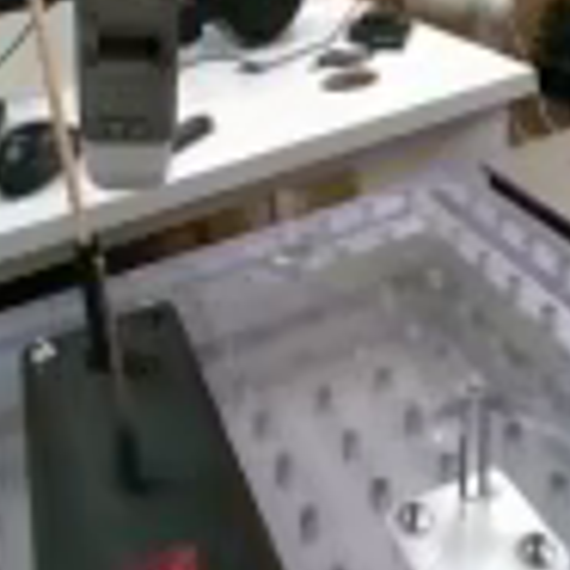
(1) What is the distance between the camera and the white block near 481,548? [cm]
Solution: 24.1 cm
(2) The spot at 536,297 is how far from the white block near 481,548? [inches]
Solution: 5.3 in
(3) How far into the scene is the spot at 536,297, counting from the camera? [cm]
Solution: 35.5 cm
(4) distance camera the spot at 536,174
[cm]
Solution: 45.2 cm
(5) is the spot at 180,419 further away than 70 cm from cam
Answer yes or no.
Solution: No
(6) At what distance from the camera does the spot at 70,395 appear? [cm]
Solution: 33.1 cm
